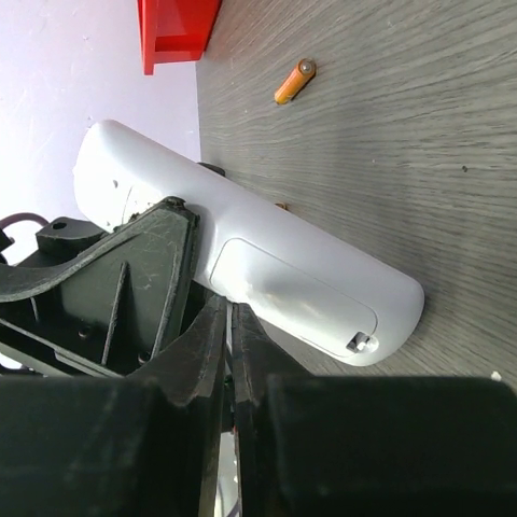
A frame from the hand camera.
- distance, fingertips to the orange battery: 6 in
